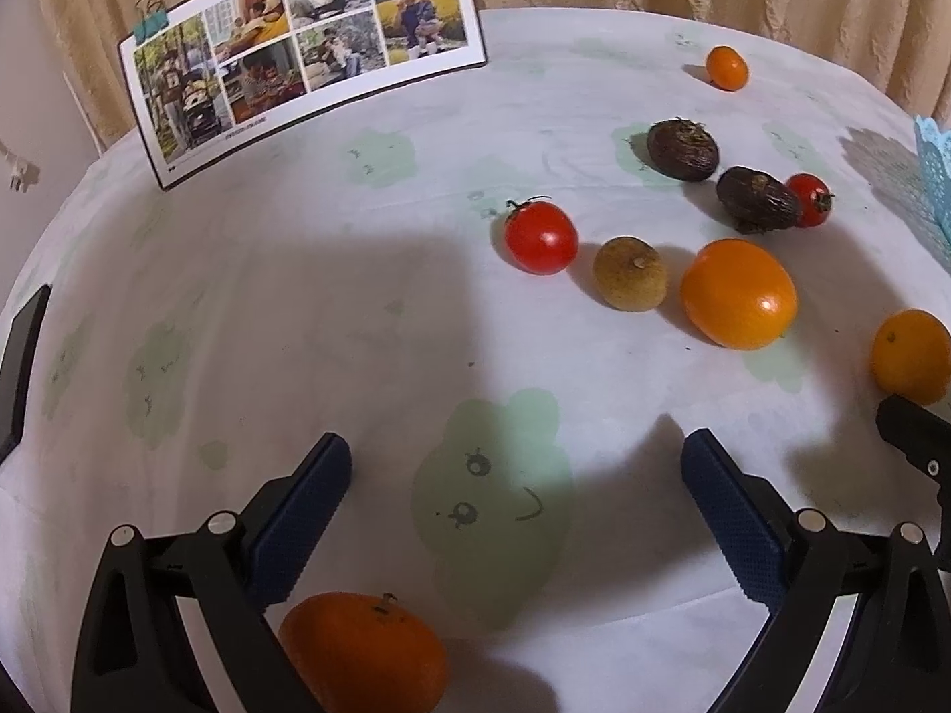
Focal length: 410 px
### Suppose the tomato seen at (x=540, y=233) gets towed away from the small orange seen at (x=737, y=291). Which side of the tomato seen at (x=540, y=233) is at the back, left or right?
Right

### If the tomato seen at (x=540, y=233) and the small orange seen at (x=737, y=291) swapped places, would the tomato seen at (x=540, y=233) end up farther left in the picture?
No

